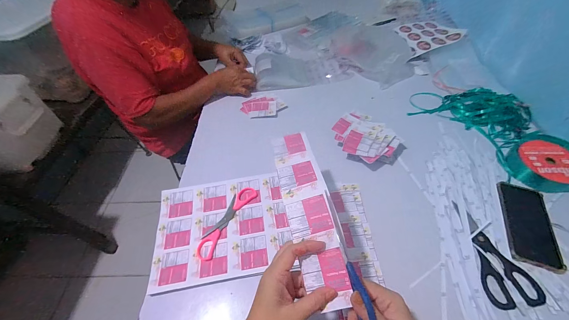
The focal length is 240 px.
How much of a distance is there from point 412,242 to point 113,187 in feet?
5.636

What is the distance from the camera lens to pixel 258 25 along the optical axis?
40.10 inches

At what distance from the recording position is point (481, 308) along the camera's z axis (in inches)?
15.20

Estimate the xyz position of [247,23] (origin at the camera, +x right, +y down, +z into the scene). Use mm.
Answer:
(-159, -590, 1030)

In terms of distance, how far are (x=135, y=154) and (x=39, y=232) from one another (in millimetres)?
703

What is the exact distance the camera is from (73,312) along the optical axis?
3.671 feet

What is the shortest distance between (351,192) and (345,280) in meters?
0.256

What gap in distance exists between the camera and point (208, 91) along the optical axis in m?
0.757

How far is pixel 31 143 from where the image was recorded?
1009 millimetres

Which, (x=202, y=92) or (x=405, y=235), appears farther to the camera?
(x=202, y=92)

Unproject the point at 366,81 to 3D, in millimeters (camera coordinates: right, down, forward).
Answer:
(270, -256, 783)

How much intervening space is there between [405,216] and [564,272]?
25.5 cm

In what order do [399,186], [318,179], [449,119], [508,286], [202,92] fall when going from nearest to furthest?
[318,179] < [508,286] < [399,186] < [449,119] < [202,92]

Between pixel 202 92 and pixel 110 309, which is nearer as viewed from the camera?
pixel 202 92

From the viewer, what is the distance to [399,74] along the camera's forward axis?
2.606ft

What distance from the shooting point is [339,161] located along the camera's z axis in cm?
59.3

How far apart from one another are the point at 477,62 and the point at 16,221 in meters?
1.864

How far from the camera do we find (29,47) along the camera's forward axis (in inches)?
45.89

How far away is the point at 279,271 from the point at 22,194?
4.296 ft

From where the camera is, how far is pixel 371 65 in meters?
0.765

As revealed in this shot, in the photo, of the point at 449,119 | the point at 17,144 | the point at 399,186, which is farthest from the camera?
the point at 17,144

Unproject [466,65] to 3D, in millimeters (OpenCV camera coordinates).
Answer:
(616, -320, 807)

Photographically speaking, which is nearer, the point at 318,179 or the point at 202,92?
the point at 318,179
